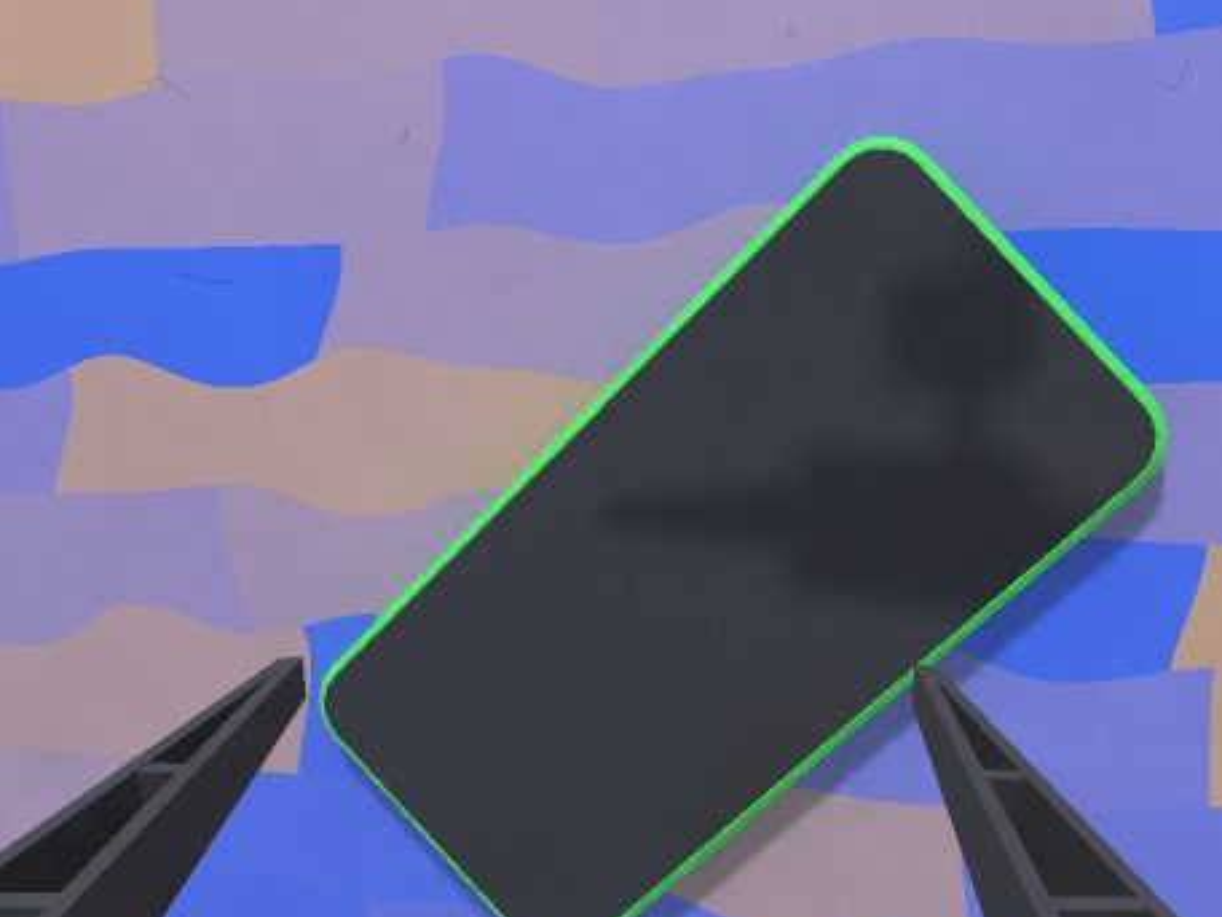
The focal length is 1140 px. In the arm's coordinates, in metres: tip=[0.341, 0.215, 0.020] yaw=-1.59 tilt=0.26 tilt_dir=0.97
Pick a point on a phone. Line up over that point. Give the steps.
Phone: pixel (743, 551)
Spot straight below the gripper: (706, 585)
Offset right in the picture ≈ 0.006 m
Offset up in the picture ≈ 0.006 m
Picture right, in the arm's axes = (cos(yaw), sin(yaw)) = (cos(-1.59), sin(-1.59)) = (-0.019, -1.000)
Picture up, in the arm's axes = (-sin(yaw), cos(yaw)) = (1.000, -0.019)
Move = offset right × picture right + offset up × picture up = 0.006 × (-0.019, -1.000) + 0.006 × (1.000, -0.019) = (0.006, -0.006) m
Goal = tip + move = (0.341, 0.215) + (0.006, -0.006) = (0.347, 0.209) m
Distance to move = √(0.006² + (-0.006)²) = 0.008 m
Already lined up (within 0.02 m)? 0.008 < 0.02, so yes
